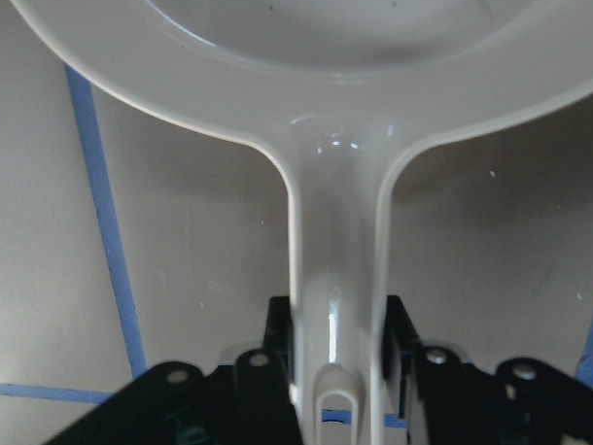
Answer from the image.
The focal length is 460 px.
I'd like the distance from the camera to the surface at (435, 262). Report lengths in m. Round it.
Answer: The distance from the camera to the surface at (435, 262) is 0.21 m.
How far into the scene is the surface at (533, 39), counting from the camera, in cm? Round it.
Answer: The surface at (533, 39) lies at roughly 16 cm from the camera.
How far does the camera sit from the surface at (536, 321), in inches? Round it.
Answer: From where the picture was taken, the surface at (536, 321) is about 9 in away.
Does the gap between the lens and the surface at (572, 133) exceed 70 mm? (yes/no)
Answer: yes
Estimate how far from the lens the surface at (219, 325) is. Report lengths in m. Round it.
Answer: The surface at (219, 325) is at a depth of 0.24 m.
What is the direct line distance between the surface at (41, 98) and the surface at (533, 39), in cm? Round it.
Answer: Taking depth into account, the surface at (41, 98) and the surface at (533, 39) are 20 cm apart.
